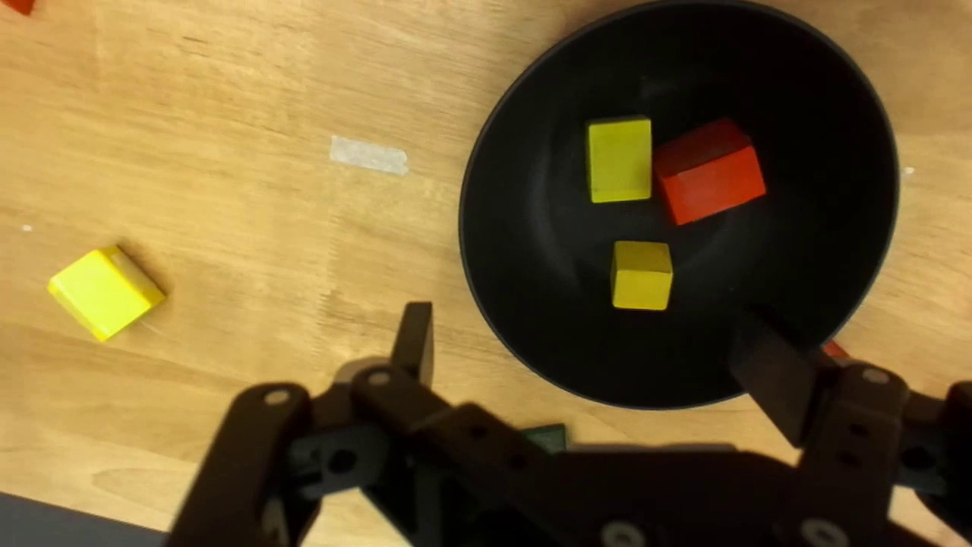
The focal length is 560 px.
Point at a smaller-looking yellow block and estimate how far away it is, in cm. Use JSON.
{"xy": [642, 274], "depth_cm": 27.4}
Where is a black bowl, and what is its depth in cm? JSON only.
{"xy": [686, 63], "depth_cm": 25.0}
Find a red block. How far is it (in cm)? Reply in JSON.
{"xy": [707, 164], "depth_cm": 24.3}
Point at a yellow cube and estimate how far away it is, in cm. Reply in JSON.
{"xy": [102, 289], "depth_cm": 29.6}
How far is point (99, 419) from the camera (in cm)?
36.9
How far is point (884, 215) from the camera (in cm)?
22.2
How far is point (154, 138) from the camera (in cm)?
29.4
